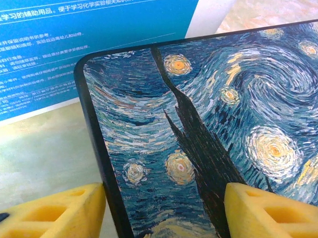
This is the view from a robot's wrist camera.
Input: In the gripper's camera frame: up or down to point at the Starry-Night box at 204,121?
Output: Shift up.
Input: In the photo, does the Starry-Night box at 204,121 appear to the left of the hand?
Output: nope
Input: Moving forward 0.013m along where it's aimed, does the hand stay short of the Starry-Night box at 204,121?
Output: yep
